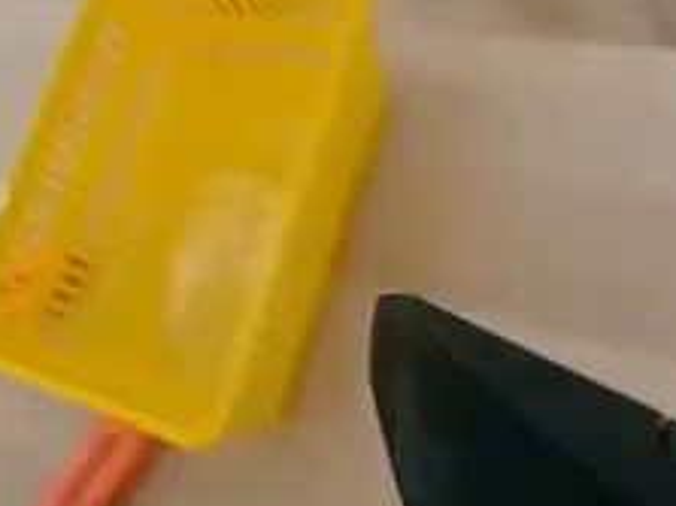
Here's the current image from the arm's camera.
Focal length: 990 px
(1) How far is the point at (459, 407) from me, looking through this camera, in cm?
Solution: 9
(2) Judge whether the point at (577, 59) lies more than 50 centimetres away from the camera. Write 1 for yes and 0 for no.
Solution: 0
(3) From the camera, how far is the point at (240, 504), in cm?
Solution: 33
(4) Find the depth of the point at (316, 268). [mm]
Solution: 326
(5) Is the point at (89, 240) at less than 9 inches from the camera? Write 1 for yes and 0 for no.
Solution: 0
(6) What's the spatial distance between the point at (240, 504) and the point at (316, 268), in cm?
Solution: 8
